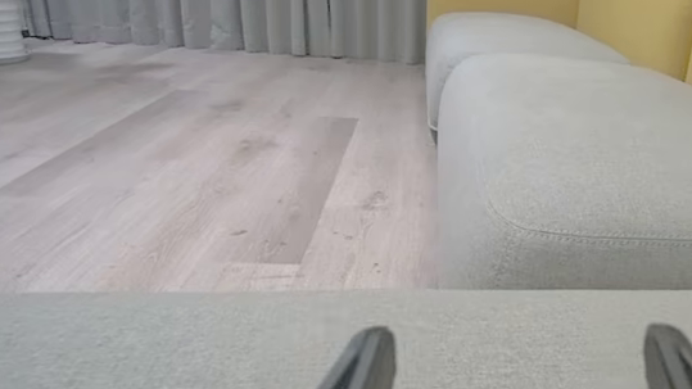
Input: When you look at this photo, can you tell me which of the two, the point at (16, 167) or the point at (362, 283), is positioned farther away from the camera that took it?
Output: The point at (16, 167)
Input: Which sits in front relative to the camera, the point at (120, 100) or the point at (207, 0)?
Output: The point at (120, 100)
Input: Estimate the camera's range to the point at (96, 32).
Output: 3.77m
